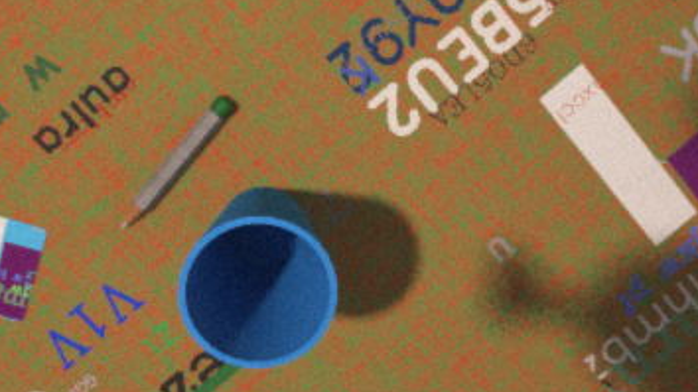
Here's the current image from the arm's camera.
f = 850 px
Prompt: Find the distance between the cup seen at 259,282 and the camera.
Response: 0.442m.

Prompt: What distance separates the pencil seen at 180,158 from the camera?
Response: 0.443m.

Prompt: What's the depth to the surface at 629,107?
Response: 0.466m.

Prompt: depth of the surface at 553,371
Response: 0.495m.

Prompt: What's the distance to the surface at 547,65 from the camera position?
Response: 0.458m.

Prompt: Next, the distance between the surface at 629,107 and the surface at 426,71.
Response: 0.116m.

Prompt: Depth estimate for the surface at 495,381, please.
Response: 0.494m.

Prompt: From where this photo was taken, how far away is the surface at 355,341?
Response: 0.482m.

